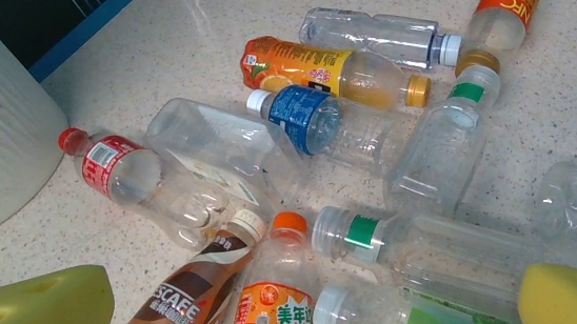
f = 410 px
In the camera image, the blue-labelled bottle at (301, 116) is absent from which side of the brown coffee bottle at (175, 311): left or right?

left

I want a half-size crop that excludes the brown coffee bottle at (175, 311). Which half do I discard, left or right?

left

